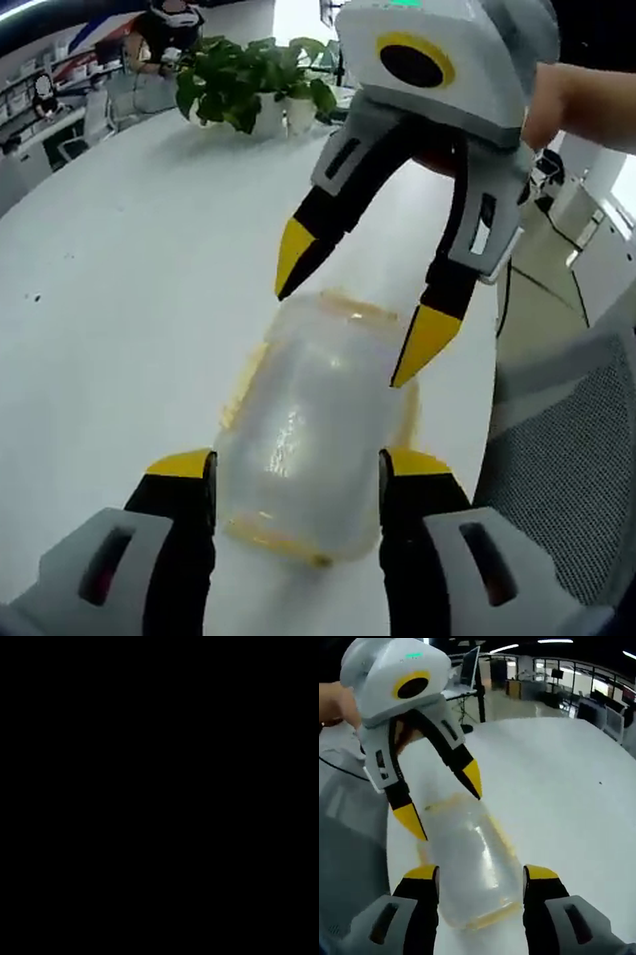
distance point (274, 190) and point (337, 271)
Measure in centimeters. A rough figure will do.
Answer: ~21 cm
I want to know how far point (372, 91) is from the box seen at (300, 438). Measure in centimeters. A rough figure will do.
Answer: ~25 cm
Point (422, 423) closer than point (337, 271)?
Answer: yes
Estimate the camera's range to the box seen at (300, 438). Measure in centimeters. A rough figure will do.
Answer: ~22 cm
Which is the closer of the two, point (274, 190) or point (416, 183)?
Answer: point (274, 190)
distance camera point (219, 211)
Measure in centimeters. A rough figure will do.
Answer: ~39 cm
In this picture, how far from the camera is point (372, 91) in centimeters? A rough figure will do.
Answer: ~10 cm
